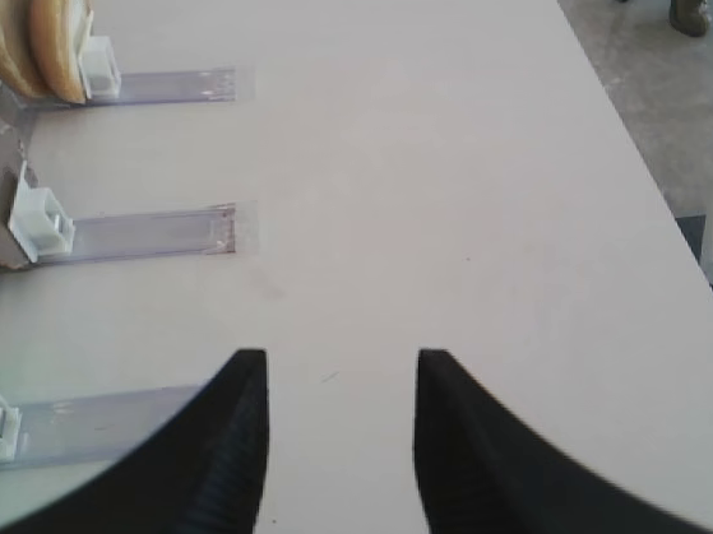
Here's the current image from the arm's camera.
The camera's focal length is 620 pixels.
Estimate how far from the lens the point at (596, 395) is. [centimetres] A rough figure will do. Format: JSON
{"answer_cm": 31}
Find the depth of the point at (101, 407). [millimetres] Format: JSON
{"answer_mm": 285}
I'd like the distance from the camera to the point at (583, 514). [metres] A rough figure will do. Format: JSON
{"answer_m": 0.07}
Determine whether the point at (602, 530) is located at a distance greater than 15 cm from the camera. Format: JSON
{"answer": false}
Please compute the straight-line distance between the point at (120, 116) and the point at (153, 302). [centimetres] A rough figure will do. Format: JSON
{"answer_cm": 15}
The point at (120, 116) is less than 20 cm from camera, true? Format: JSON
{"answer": false}
